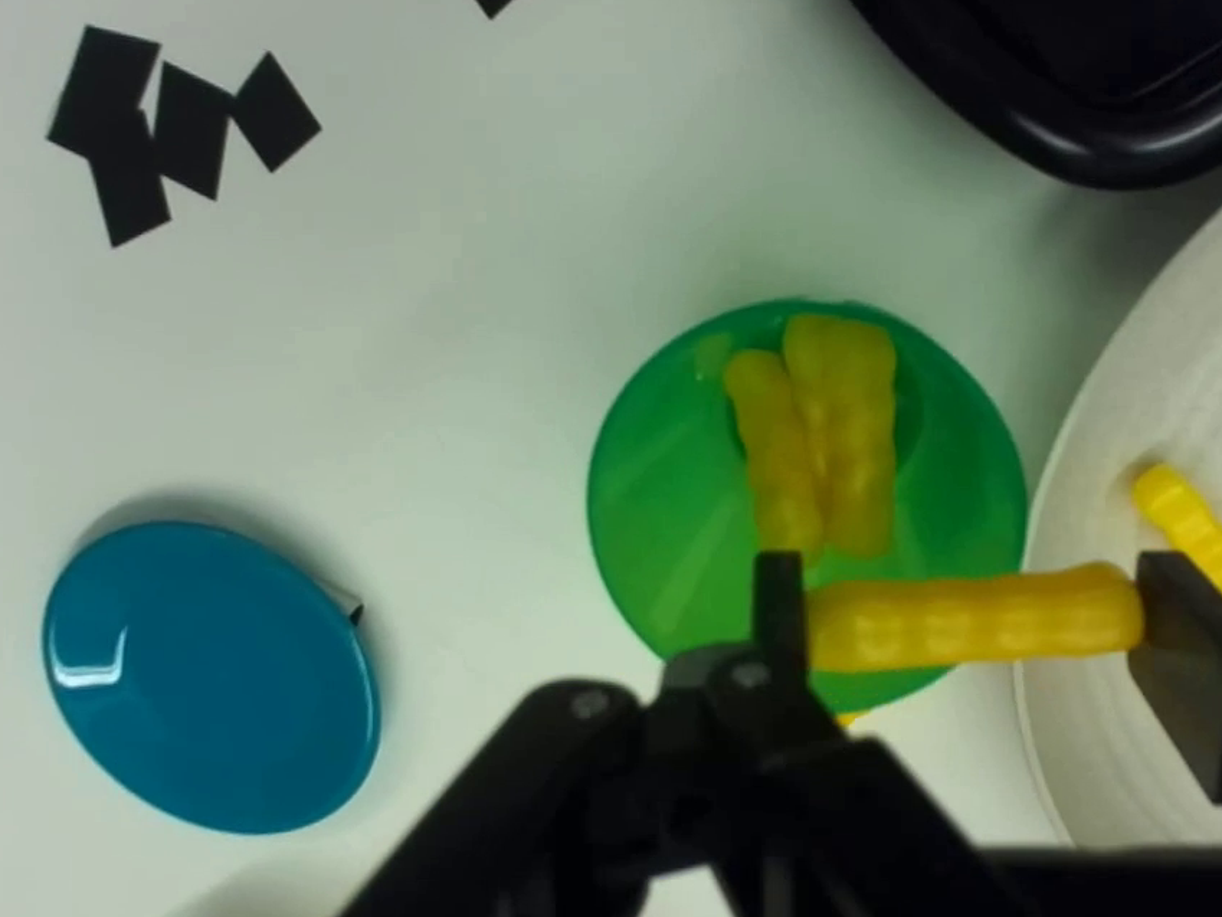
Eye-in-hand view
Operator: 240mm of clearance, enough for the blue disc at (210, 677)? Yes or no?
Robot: Yes.
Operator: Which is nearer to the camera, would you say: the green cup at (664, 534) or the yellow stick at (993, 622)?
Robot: yellow stick
